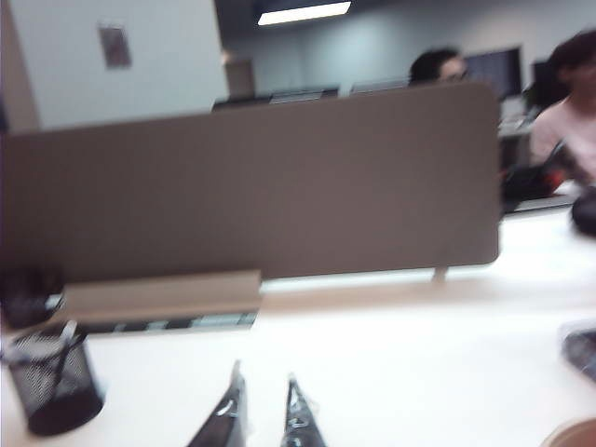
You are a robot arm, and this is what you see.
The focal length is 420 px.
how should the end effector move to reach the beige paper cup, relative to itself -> 8.7 inches to the right, then 9.4 inches down, then 5.6 inches forward
